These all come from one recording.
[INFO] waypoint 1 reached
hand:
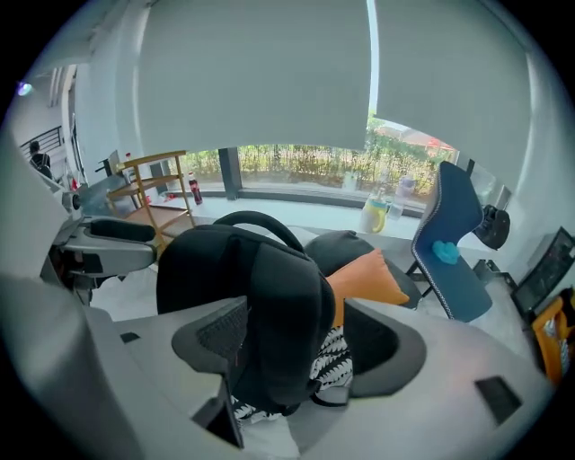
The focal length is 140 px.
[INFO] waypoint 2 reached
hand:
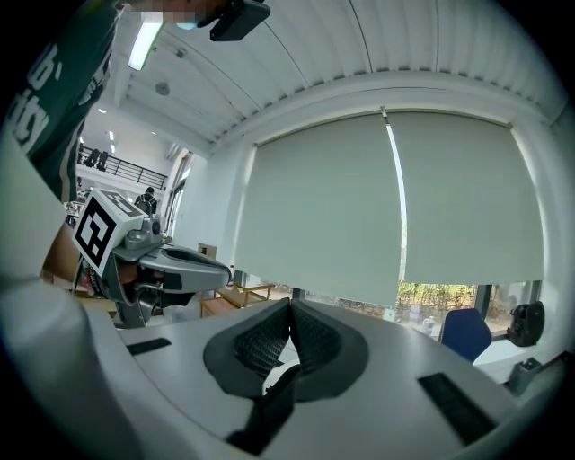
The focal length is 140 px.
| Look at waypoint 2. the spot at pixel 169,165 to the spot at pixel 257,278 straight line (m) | 6.35 |
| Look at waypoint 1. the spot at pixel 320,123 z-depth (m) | 0.60 |
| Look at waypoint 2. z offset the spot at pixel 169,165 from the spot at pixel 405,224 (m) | 3.44 |
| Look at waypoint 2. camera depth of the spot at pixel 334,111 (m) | 1.27 |
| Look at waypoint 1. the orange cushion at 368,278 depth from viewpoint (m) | 0.39 |
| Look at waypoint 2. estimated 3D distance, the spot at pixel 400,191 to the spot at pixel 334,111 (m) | 1.22 |
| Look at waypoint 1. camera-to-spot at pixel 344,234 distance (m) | 0.60 |
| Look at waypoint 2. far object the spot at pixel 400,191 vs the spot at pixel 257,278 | spot at pixel 257,278 |
